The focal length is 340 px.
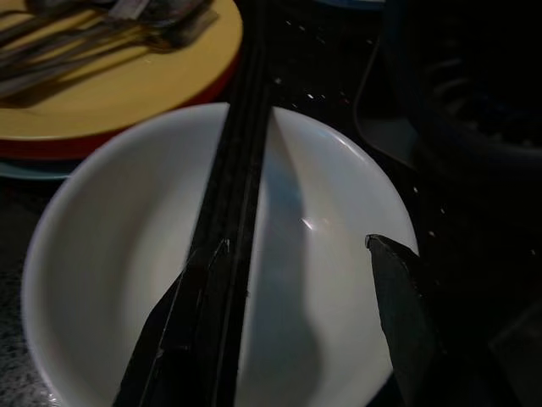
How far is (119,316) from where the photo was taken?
14.3 centimetres

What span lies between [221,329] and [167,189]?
0.342 feet

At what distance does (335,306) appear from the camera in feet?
0.528

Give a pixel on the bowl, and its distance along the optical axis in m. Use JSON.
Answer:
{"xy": [111, 281], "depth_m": 0.149}

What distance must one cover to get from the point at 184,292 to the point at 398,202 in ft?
0.364

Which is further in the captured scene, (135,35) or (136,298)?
(135,35)

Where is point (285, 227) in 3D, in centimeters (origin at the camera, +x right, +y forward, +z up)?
(0.9, 18.9, -1.6)

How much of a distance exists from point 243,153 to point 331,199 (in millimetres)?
60

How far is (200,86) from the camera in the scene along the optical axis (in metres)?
0.197

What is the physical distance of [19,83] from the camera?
0.662ft

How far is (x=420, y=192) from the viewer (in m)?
0.219

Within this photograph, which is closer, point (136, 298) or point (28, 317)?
point (28, 317)

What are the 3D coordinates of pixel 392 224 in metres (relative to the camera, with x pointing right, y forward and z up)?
(0.055, 0.152, -0.011)

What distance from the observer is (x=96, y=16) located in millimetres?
252

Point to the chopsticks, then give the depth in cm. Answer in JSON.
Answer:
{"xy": [241, 170], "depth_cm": 14.0}

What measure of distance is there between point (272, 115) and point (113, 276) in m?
0.110

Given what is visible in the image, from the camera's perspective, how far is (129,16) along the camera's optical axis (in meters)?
0.234

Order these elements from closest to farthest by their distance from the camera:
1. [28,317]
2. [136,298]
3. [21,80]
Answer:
[28,317] < [136,298] < [21,80]

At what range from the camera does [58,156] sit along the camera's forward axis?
0.567ft
